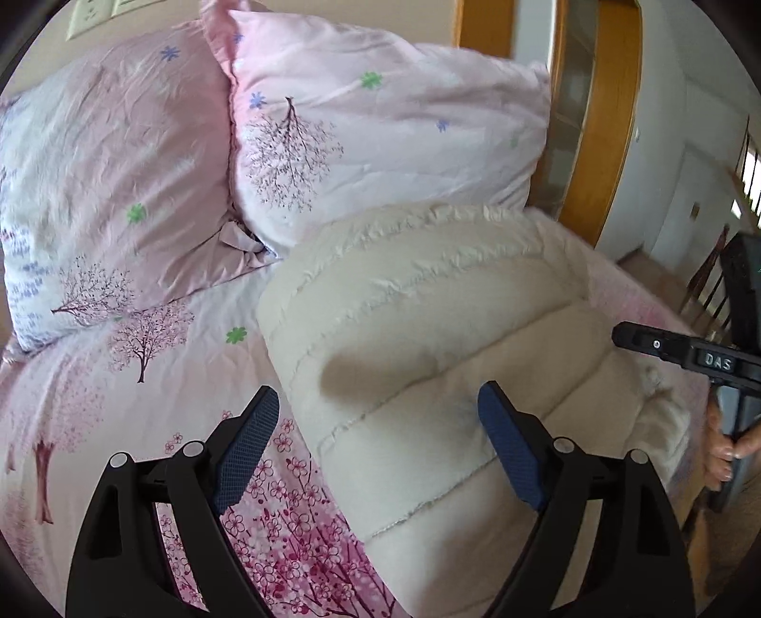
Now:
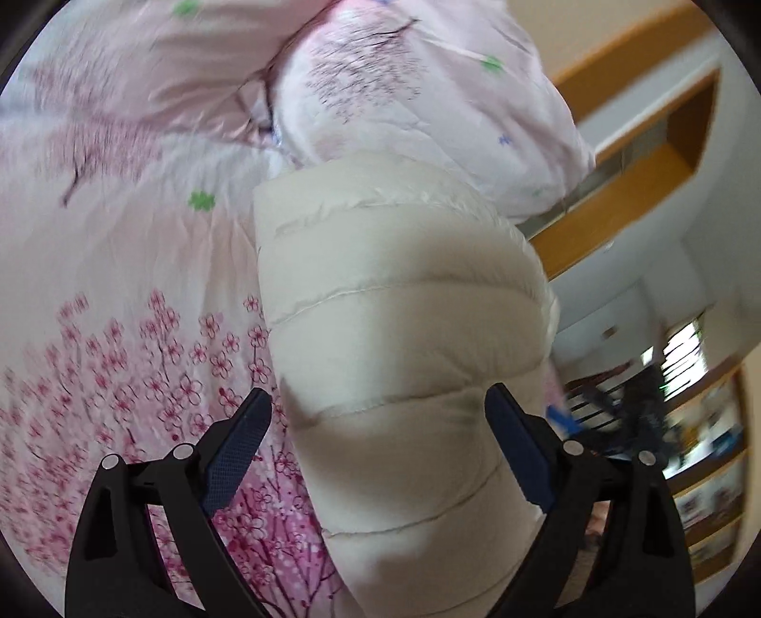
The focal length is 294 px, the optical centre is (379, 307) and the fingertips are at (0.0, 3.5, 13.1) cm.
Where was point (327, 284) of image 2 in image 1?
[313, 336]
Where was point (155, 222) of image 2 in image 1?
[208, 367]
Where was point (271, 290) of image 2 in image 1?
[280, 364]
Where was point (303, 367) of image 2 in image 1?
[314, 407]
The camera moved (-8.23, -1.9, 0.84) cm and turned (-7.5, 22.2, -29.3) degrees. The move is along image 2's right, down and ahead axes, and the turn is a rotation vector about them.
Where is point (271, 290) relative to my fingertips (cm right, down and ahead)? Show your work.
In image 1: (280, 364)
Lens distortion: small
Without the rotation = (280, 364) rotated by (7.5, -22.2, 29.3) degrees = (121, 232)
Shift in x = 121 - 271 = -150 px
Pixels from centre = 121 - 379 = -258 px
Depth = (focal length * move right - pixels from centre * move ahead) / shift = (294 * (-8.23) - (-258) * 0.84) / (-150) = (-2419.62 - (-216.72)) / (-150) = -2202.9 / (-150) = 14.7 cm
Right of the camera ≈ -5.7 cm
Down from the camera ≈ -0.9 cm
Offset = (right, down, depth) - fingertips = (-5.7, -0.9, 14.7) - (0.0, 3.5, 13.1) = (-5.7, -4.4, 1.6) cm
Between the fingers? no
